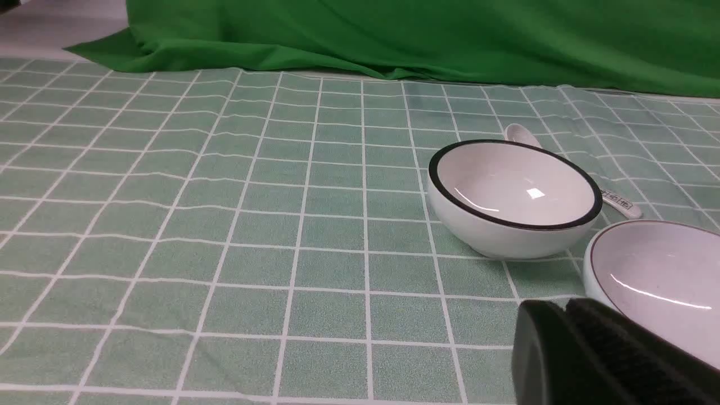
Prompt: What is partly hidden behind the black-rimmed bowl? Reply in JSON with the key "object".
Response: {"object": "spoon"}

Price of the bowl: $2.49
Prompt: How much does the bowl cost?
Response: It costs $2.49.

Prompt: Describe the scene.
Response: A table is covered with a green cloth patterned with a white grid. On its right side are a white bowl with a dark rim, a spoon partly behind it, and another pale round dish cut off by the picture's edge. Plain green fabric hangs in the background, and a dark gripper part shows at the bottom right.

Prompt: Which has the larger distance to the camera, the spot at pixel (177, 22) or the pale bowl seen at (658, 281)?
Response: The spot at pixel (177, 22) is farther.

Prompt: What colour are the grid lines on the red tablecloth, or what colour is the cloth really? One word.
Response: Green

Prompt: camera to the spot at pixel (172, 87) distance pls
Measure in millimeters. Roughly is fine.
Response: Around 543 millimetres.

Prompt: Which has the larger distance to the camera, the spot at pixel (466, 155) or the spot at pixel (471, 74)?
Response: The spot at pixel (471, 74) is the more distant one.

